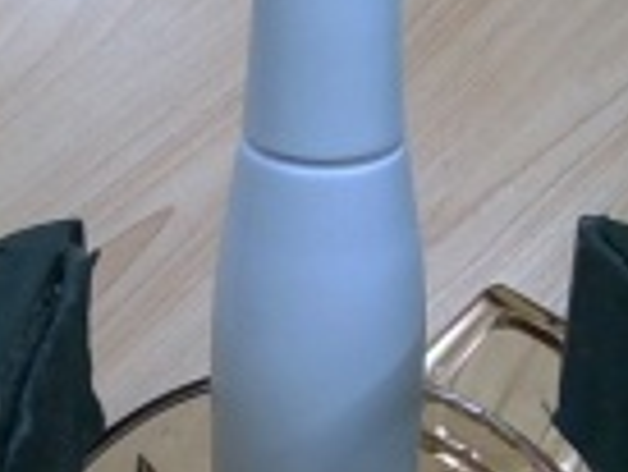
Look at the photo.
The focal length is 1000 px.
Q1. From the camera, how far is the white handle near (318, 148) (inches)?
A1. 3.2 inches.

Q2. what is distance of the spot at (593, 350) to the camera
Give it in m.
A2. 0.096 meters.

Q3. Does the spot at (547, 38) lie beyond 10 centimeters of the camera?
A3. Yes.

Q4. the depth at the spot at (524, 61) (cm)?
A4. 29.3 centimeters.

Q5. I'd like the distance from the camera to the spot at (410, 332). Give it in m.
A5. 0.086 meters.

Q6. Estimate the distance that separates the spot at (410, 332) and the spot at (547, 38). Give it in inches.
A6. 9.1 inches.

